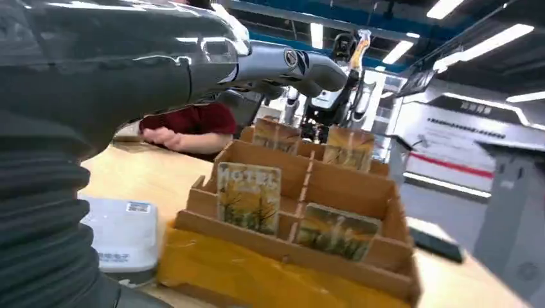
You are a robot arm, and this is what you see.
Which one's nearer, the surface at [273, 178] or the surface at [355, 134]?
the surface at [273, 178]

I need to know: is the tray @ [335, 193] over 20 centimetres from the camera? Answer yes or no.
yes

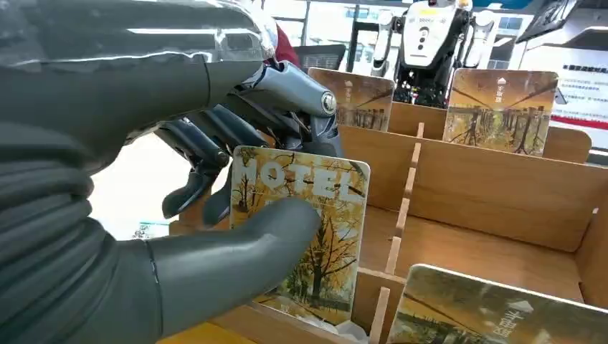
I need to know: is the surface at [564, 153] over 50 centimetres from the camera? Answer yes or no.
no

